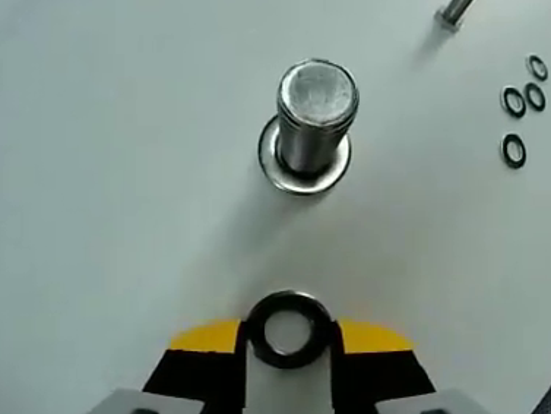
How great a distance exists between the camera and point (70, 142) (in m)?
0.139

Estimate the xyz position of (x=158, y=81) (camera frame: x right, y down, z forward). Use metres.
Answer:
(-0.059, -0.062, 0.138)

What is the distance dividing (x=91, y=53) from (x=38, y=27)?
3.06 inches

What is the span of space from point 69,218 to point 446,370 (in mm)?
207

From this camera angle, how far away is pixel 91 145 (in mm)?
138

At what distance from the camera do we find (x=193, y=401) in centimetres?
6.4

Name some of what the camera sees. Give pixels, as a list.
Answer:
- dark metal ring washer [288, 329]

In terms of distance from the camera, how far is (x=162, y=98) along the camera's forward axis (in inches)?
5.41

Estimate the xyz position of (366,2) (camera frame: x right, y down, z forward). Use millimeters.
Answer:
(50, -111, 137)

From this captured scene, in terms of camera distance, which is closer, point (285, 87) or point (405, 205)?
point (285, 87)

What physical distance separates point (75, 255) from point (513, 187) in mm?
231

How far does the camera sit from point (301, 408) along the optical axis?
0.125 meters

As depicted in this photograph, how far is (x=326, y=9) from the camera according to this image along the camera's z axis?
0.451 feet

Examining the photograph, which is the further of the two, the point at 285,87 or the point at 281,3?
the point at 281,3

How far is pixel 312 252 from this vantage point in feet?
0.427

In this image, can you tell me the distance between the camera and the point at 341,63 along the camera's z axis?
0.443ft

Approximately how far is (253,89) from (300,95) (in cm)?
7.5
